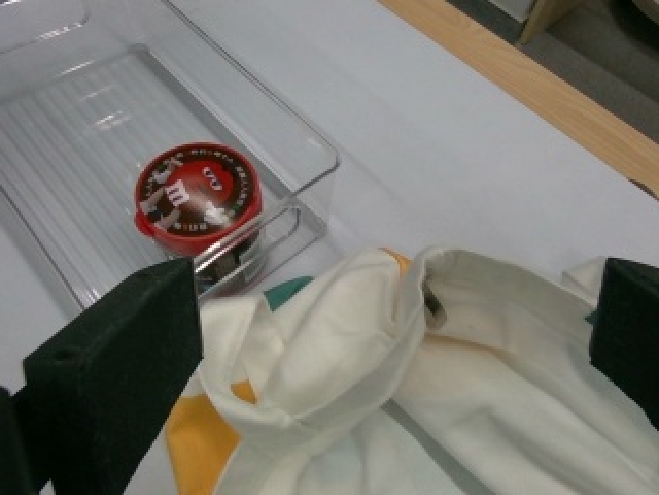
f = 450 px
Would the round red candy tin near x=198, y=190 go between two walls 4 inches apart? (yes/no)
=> Yes
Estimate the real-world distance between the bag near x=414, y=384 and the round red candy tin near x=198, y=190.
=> 6.1 inches
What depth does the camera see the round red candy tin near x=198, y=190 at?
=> 9.2 inches
